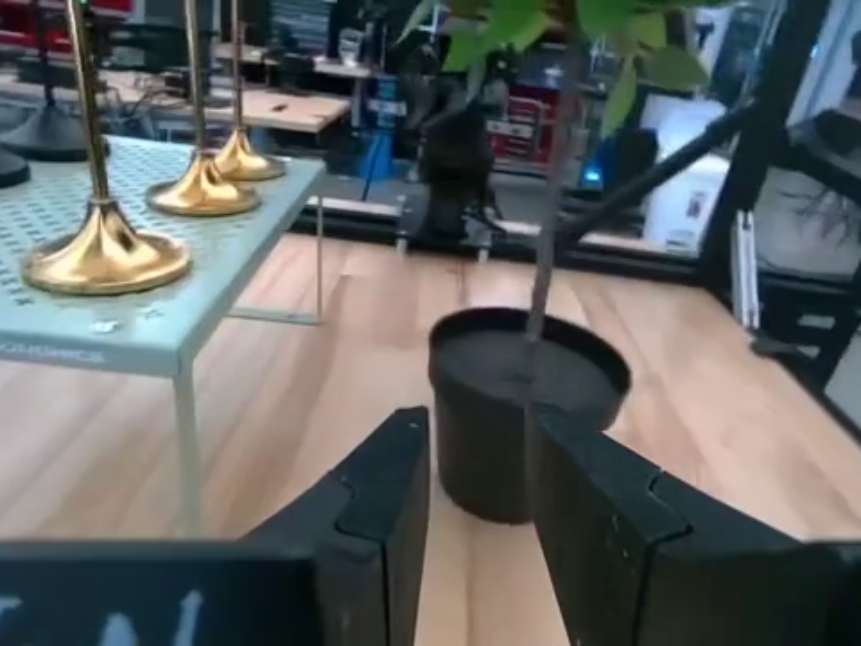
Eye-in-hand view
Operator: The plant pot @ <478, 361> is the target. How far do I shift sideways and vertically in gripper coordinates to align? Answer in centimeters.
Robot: right by 2.0 centimeters; down by 8.5 centimeters
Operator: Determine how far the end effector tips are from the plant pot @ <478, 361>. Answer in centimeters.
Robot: approx 24.8 centimeters
